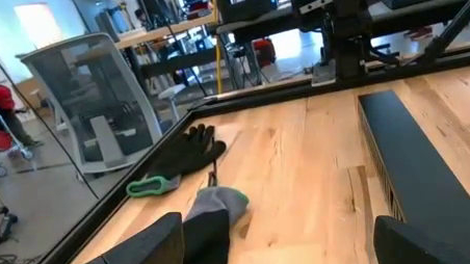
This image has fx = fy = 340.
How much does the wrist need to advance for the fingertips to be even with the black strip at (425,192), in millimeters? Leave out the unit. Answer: 157
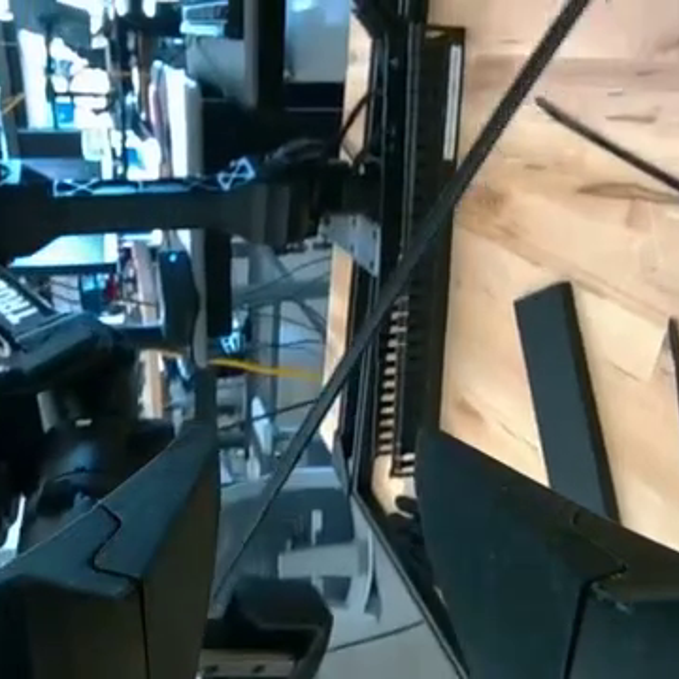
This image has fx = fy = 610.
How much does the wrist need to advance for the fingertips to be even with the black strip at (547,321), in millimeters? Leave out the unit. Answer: 299
